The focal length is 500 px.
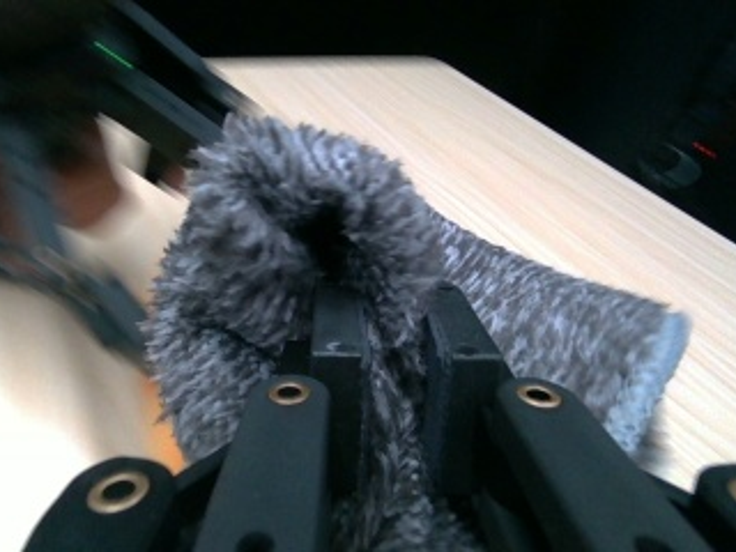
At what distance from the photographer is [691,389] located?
31.3 centimetres

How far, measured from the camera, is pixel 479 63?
143.2 centimetres

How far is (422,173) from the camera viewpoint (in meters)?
0.44

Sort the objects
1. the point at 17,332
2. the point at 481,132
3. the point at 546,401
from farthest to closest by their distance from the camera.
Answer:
the point at 481,132 > the point at 17,332 > the point at 546,401

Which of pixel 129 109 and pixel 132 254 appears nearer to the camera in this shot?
pixel 129 109

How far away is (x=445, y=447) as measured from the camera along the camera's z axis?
0.250ft

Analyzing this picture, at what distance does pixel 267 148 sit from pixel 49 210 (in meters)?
0.09

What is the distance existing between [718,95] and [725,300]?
170.7cm

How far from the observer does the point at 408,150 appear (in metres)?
0.47

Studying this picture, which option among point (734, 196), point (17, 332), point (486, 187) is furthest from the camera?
point (734, 196)

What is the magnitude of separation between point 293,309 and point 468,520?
44mm

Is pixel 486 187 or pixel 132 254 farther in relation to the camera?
pixel 486 187

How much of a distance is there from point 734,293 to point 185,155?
426 millimetres

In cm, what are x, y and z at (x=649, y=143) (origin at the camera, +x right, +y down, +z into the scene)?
(82.6, -39.0, 152.5)

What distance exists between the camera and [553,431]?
0.06 metres

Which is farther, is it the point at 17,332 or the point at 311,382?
the point at 17,332

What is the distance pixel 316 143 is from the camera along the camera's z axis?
0.292 ft

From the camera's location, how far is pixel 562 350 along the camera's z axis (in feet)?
0.32

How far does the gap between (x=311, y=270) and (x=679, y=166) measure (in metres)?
1.97

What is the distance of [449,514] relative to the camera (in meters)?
0.08

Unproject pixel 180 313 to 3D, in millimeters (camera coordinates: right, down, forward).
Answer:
(-34, 7, 88)

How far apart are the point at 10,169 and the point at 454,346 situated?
0.14 metres

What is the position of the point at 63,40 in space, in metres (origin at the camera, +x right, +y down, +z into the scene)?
(-0.089, -0.069, 0.138)
